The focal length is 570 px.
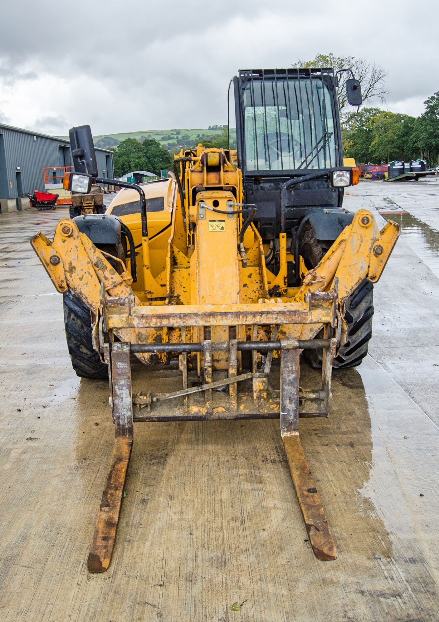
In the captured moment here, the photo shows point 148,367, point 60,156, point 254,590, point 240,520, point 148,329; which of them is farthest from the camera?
point 60,156

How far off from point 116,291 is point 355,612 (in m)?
2.48

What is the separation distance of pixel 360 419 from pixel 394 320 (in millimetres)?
3025

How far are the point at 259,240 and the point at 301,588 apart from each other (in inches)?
108

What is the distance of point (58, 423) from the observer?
180 inches

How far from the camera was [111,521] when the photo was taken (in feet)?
10.4

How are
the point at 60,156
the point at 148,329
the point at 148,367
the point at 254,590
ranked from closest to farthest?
the point at 254,590, the point at 148,329, the point at 148,367, the point at 60,156

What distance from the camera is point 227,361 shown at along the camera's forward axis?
154 inches

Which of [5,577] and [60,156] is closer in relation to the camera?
[5,577]

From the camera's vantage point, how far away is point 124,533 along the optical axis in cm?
318

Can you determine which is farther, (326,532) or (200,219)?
(200,219)

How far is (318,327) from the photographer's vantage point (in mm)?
3896

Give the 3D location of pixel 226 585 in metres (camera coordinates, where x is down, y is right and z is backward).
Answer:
(1.35, 0.04, -2.78)

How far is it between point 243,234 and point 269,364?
1.18m

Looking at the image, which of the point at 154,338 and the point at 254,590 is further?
the point at 154,338

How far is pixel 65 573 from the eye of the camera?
9.50 ft

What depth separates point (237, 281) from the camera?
3943mm

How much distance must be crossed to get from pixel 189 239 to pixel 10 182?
2845 centimetres

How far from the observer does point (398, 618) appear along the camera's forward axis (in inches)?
101

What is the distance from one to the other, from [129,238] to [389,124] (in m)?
55.9

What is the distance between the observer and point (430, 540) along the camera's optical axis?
3078 mm

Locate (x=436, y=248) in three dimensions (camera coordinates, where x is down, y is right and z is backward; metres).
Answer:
(-1.37, 4.78, -12.41)

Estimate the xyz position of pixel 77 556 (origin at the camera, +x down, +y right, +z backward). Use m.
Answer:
(1.31, -0.76, -3.02)
